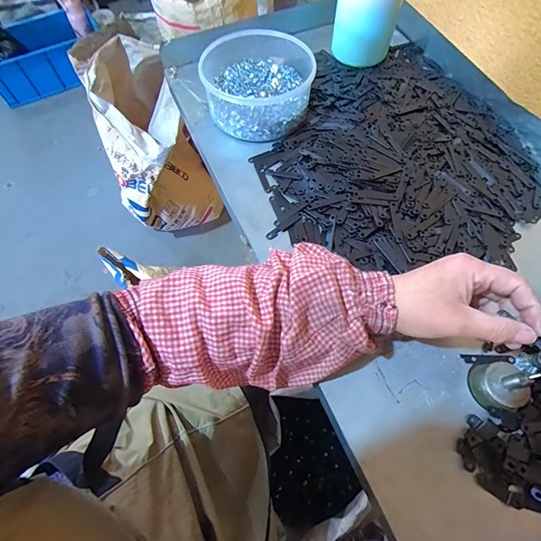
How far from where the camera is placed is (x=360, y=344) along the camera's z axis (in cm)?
27.8

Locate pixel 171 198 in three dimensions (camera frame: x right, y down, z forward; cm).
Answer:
(-38.8, -28.3, 133.5)

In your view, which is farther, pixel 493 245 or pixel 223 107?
pixel 223 107

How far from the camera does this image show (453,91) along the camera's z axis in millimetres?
493

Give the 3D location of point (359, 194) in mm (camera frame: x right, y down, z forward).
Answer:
(105, -91, 404)

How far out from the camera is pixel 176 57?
557 mm

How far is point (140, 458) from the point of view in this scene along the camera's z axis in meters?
0.43

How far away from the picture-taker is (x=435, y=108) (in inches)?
18.69

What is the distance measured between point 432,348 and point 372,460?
12.3 cm

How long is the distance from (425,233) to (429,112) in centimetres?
20.3

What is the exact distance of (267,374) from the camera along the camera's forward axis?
0.31 m

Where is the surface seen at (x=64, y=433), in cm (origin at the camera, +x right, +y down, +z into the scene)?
(-14.7, 11.6, 24.2)

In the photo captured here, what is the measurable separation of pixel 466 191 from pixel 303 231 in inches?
8.01

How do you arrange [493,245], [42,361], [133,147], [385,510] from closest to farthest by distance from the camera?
1. [42,361]
2. [385,510]
3. [493,245]
4. [133,147]

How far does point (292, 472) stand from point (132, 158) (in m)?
0.92

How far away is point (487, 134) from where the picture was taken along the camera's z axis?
0.45 metres

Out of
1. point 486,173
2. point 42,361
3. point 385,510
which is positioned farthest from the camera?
point 486,173

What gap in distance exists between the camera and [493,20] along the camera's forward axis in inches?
44.96

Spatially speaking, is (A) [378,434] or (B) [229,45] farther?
(B) [229,45]

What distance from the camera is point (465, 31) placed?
1.25 m

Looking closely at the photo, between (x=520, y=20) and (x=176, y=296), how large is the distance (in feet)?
4.67

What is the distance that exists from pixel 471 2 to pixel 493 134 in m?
1.13

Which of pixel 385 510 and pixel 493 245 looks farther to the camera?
pixel 493 245
